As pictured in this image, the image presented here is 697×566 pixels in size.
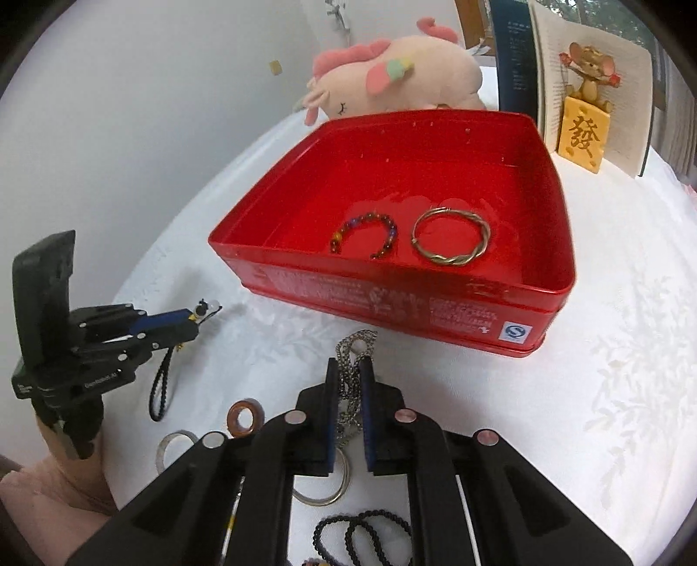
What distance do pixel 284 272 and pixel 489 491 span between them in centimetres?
16.1

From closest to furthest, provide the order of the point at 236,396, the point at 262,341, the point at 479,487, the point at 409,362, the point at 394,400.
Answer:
1. the point at 479,487
2. the point at 394,400
3. the point at 409,362
4. the point at 236,396
5. the point at 262,341

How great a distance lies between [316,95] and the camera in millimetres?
324

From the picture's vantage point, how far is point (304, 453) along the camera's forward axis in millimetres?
68

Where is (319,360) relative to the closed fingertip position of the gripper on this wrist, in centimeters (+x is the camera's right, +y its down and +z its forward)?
(-2.1, 0.7, 5.0)

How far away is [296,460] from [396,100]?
0.45 m

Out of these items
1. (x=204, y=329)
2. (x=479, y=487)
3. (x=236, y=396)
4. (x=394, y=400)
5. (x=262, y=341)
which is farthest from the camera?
(x=204, y=329)

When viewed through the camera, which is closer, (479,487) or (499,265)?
(479,487)

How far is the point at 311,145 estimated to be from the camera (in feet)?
0.92

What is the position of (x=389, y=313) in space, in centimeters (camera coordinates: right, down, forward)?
(2.5, 1.0, 15.8)

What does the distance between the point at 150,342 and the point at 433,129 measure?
1.115ft

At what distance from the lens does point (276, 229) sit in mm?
267

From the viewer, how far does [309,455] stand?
0.07 meters

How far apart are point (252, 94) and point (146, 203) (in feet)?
2.54

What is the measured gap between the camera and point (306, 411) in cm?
8.6

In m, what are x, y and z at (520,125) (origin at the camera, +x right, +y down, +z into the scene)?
(0.176, -0.175, 0.187)

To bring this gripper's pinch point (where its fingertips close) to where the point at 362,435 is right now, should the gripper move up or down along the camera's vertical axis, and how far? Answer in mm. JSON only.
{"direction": "down", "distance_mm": 45}

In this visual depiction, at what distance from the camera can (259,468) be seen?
0.05m

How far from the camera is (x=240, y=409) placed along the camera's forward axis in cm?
17.2

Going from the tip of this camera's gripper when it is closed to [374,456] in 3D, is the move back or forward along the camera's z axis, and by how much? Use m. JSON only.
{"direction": "back", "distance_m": 0.064}

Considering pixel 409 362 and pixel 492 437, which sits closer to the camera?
pixel 492 437

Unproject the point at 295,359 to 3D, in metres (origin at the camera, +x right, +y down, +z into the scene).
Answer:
(-0.037, 0.045, 0.186)

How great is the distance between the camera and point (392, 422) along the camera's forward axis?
76mm

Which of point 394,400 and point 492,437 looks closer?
point 492,437

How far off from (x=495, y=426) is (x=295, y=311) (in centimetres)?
16.6

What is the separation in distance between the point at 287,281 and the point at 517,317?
0.14 metres

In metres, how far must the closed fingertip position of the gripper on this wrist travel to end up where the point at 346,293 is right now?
0.05
